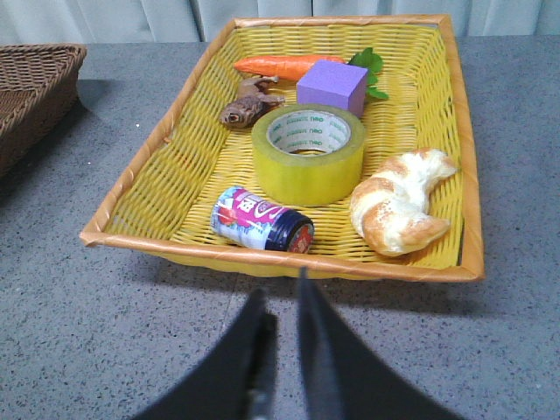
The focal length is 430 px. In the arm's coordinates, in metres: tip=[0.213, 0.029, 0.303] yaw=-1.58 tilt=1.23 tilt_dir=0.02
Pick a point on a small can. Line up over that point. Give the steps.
Small can: pixel (261, 221)
Where the gripper would land: below the image
Error right in the image ~ -0.031 m
Error up in the image ~ 0.183 m
Image right, in the arm's axes = (cos(yaw), sin(yaw)) = (cos(-1.58), sin(-1.58)) = (-0.009, -1.000)
Image up, in the arm's axes = (-sin(yaw), cos(yaw)) = (1.000, -0.009)
Move = error right * image right + error up * image up = -0.031 * (-0.009, -1.000) + 0.183 * (1.000, -0.009) = (0.183, 0.029) m
Goal = tip + move = (0.213, 0.029) + (0.183, 0.029) = (0.396, 0.058) m
Distance to move = sqrt(0.183**2 + 0.029**2) = 0.185 m
Lined up already (within 0.02 m)? 0.185 >= 0.02, so no
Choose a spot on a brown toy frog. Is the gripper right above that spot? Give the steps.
Brown toy frog: pixel (245, 105)
Where the gripper would land: below the image
Error right in the image ~ -0.054 m
Error up in the image ~ 0.384 m
Image right, in the arm's axes = (cos(yaw), sin(yaw)) = (cos(-1.58), sin(-1.58)) = (-0.009, -1.000)
Image up, in the arm's axes = (-sin(yaw), cos(yaw)) = (1.000, -0.009)
Move = error right * image right + error up * image up = -0.054 * (-0.009, -1.000) + 0.384 * (1.000, -0.009) = (0.384, 0.051) m
Goal = tip + move = (0.213, 0.029) + (0.384, 0.051) = (0.597, 0.080) m
Distance to move = sqrt(0.384**2 + 0.051**2) = 0.387 m
Lined up (within 0.02 m)? 0.387 >= 0.02, so no
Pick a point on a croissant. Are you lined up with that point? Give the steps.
Croissant: pixel (398, 205)
Where the gripper would land: below the image
Error right in the image ~ 0.076 m
Error up in the image ~ 0.183 m
Image right, in the arm's axes = (cos(yaw), sin(yaw)) = (cos(-1.58), sin(-1.58)) = (-0.009, -1.000)
Image up, in the arm's axes = (-sin(yaw), cos(yaw)) = (1.000, -0.009)
Move = error right * image right + error up * image up = 0.076 * (-0.009, -1.000) + 0.183 * (1.000, -0.009) = (0.182, -0.078) m
Goal = tip + move = (0.213, 0.029) + (0.182, -0.078) = (0.395, -0.049) m
Distance to move = sqrt(0.182**2 + (-0.078)**2) = 0.198 m
Lined up (within 0.02 m)? 0.198 >= 0.02, so no
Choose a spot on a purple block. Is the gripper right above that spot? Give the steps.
Purple block: pixel (332, 85)
Where the gripper would land: below the image
Error right in the image ~ 0.044 m
Error up in the image ~ 0.356 m
Image right, in the arm's axes = (cos(yaw), sin(yaw)) = (cos(-1.58), sin(-1.58)) = (-0.009, -1.000)
Image up, in the arm's axes = (-sin(yaw), cos(yaw)) = (1.000, -0.009)
Move = error right * image right + error up * image up = 0.044 * (-0.009, -1.000) + 0.356 * (1.000, -0.009) = (0.356, -0.047) m
Goal = tip + move = (0.213, 0.029) + (0.356, -0.047) = (0.569, -0.018) m
Distance to move = sqrt(0.356**2 + (-0.047)**2) = 0.359 m
Lined up (within 0.02 m)? 0.359 >= 0.02, so no
